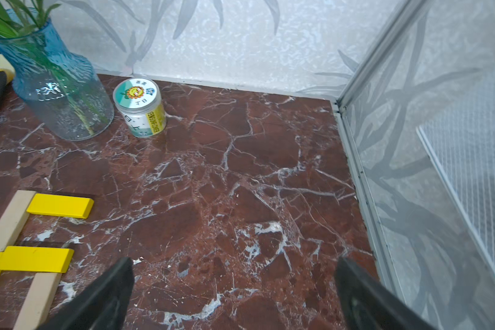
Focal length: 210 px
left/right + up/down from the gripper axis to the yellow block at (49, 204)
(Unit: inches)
Shift 12 in left and 6 in down.
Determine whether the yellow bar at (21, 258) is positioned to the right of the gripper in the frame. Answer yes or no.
No.
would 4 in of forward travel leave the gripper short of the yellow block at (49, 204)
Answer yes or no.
Yes.
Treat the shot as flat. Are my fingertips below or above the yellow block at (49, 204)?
The fingertips appear below the yellow block at (49, 204) in the shot.
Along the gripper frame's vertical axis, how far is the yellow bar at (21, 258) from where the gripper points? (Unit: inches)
You'd move 7 in down.
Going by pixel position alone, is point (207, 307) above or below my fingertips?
In the photo, point (207, 307) is below the fingertips.
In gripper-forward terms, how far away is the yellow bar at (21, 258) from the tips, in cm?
It's 14 cm.
